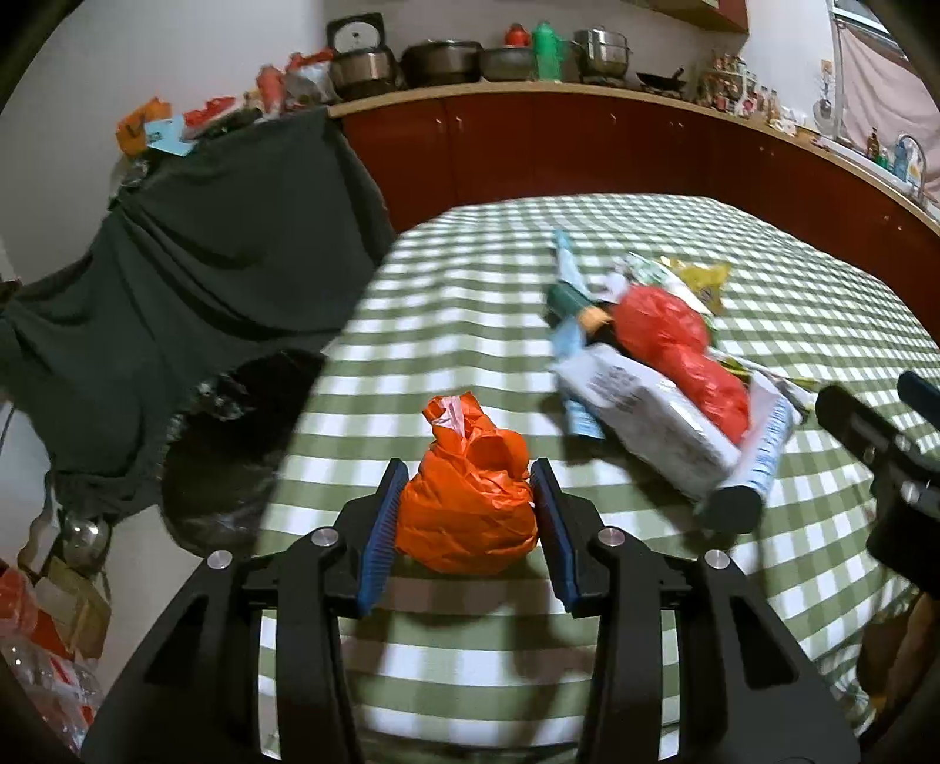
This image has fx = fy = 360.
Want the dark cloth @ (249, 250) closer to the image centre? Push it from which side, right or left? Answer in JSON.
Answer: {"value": "left"}
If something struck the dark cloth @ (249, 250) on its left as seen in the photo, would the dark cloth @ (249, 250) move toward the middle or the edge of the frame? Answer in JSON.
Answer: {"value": "the middle"}
